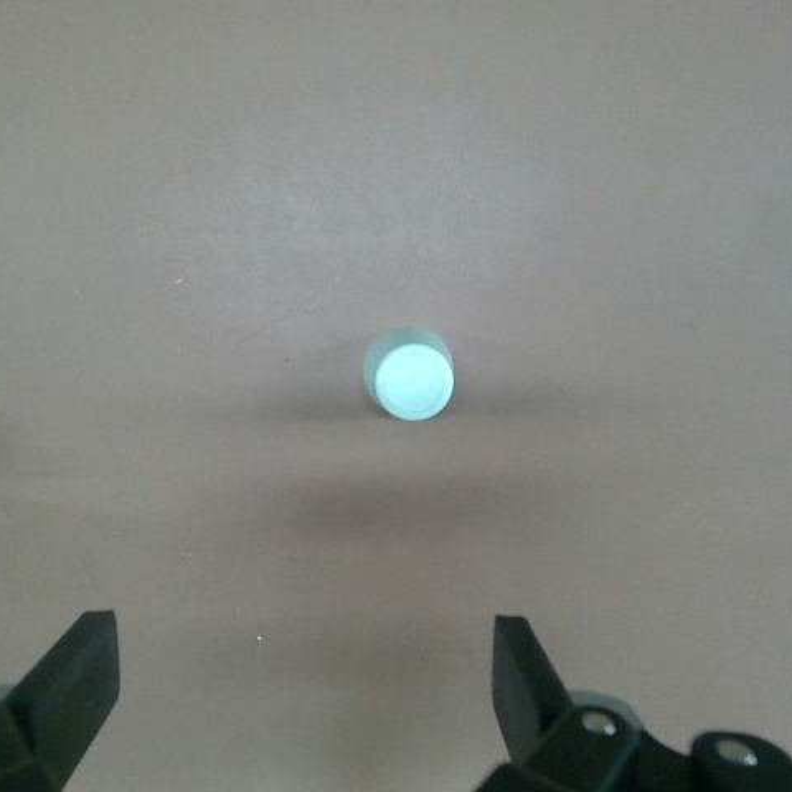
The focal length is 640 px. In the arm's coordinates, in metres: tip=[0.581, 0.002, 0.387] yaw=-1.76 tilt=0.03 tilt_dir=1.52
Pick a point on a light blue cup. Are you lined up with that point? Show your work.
Light blue cup: pixel (406, 362)
Going straight down, the gripper lands at: (352, 413)
Offset right in the image ≈ 0.043 m
Offset up in the image ≈ 0.049 m
Image right, in the arm's axes = (cos(yaw), sin(yaw)) = (cos(-1.76), sin(-1.76)) = (-0.188, -0.982)
Image up, in the arm's axes = (-sin(yaw), cos(yaw)) = (0.982, -0.188)
Move = offset right × image right + offset up × image up = 0.043 × (-0.188, -0.982) + 0.049 × (0.982, -0.188) = (0.040, -0.051) m
Goal = tip + move = (0.581, 0.002) + (0.040, -0.051) = (0.621, -0.049) m
Length of the move = √(0.040² + (-0.051)²) = 0.065 m
Lined up (within 0.02 m)? 0.065 ≥ 0.02, so no
